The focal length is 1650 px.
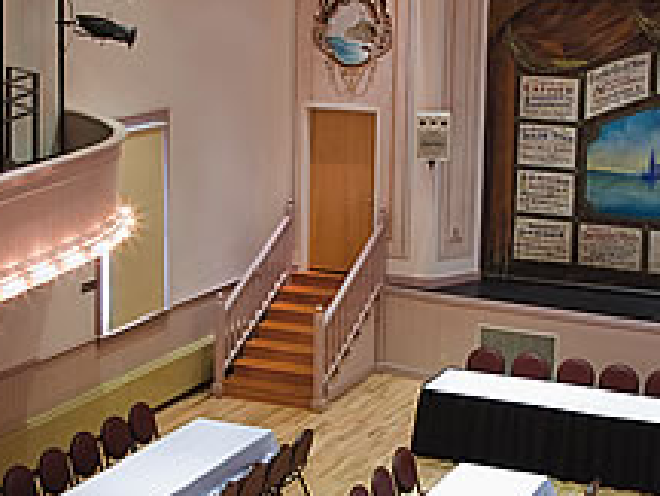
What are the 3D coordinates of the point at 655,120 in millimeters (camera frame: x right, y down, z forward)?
(3468, -1358, 17571)

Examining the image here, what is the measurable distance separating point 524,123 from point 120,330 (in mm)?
5320

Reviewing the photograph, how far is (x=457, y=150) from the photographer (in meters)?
17.9

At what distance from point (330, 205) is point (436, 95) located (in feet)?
5.77

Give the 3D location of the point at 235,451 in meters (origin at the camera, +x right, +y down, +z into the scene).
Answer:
(-0.73, 1.59, 12.82)

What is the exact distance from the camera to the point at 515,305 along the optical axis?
670 inches

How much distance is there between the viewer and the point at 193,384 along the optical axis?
16.9 meters

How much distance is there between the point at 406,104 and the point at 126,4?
3.60 meters

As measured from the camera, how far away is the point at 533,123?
59.4 feet

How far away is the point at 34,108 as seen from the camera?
1448 cm

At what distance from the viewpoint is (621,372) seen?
1521 cm

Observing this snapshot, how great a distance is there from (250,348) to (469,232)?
2865mm

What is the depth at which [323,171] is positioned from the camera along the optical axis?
18.3m

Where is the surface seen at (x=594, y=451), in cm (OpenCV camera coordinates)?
(230, 177, 1421)

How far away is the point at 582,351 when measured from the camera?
16713mm

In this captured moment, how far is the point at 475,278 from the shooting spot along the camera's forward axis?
18288 millimetres
